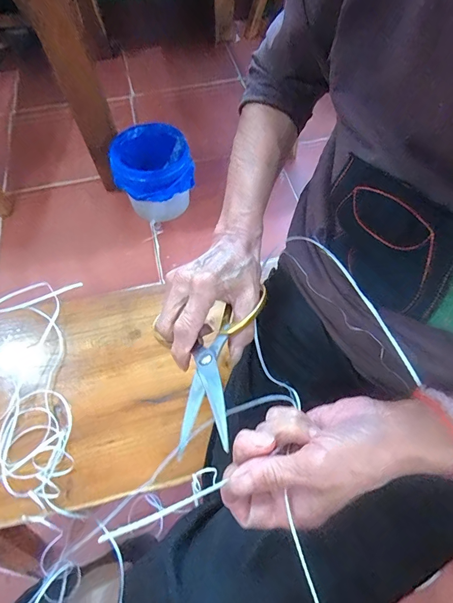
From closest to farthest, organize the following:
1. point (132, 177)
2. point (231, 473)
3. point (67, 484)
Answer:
point (231, 473) → point (67, 484) → point (132, 177)

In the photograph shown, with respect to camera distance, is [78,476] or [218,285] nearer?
[218,285]

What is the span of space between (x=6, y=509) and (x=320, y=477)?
0.37 meters

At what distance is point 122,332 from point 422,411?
380 millimetres

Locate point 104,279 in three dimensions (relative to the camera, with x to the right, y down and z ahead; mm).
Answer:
(-402, -71, 1166)

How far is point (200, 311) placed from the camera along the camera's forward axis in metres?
0.28

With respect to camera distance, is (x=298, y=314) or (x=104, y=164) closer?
(x=298, y=314)

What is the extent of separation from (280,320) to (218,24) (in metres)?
1.89

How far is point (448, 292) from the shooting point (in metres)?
0.23

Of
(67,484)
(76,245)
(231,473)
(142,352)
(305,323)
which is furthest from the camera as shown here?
(76,245)

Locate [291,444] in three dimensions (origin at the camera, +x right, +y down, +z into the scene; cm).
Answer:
(4.2, 9.2, 22.8)

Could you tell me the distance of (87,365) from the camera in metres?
0.47

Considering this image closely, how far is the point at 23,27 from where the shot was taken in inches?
72.57

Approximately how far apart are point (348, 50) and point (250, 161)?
0.432 feet

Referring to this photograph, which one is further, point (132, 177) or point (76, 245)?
point (76, 245)

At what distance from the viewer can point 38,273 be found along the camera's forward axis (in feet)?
3.63

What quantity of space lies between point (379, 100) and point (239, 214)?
0.14 m

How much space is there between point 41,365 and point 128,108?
56.79 inches

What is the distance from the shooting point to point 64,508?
1.282ft

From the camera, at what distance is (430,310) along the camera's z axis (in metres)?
0.23

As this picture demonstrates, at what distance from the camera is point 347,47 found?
0.23 m

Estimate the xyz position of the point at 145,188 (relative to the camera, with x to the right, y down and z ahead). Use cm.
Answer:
(-23.9, -33.3, 104.4)

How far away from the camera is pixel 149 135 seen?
3.559ft
